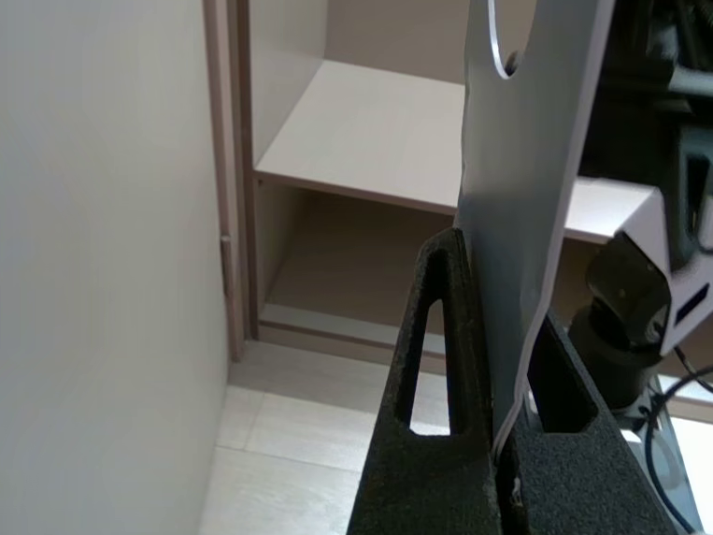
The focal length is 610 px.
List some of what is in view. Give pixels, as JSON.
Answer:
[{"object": "sign", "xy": [526, 165]}]

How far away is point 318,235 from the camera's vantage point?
141.0 centimetres

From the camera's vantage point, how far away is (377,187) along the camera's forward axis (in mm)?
1023

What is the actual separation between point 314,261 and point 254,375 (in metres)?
0.289

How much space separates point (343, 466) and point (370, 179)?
19.65 inches

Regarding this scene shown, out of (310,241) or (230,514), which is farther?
(310,241)

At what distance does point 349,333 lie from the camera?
121.7 centimetres

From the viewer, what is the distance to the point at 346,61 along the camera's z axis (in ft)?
4.478

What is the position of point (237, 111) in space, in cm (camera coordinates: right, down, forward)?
(-17.7, -23.3, 93.9)

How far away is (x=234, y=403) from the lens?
44.90 inches

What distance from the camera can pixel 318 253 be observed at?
136.8cm

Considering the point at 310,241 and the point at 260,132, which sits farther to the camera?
the point at 310,241

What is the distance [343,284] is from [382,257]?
0.138 meters

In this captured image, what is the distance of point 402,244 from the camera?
1443 millimetres

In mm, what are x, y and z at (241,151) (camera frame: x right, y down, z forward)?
(-179, -181, 977)

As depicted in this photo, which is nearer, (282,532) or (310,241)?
(282,532)

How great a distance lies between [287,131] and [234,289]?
0.291 metres

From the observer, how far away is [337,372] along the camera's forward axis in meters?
1.218
